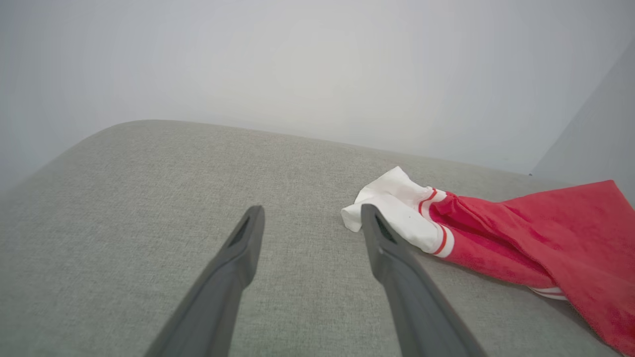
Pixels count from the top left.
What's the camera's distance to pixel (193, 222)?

23.8 centimetres

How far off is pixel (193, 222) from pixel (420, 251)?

22.3 centimetres

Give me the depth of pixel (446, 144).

63.2 centimetres

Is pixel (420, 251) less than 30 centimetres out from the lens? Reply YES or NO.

YES

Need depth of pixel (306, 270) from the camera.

21.1 centimetres

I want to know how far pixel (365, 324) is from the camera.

18.3 centimetres

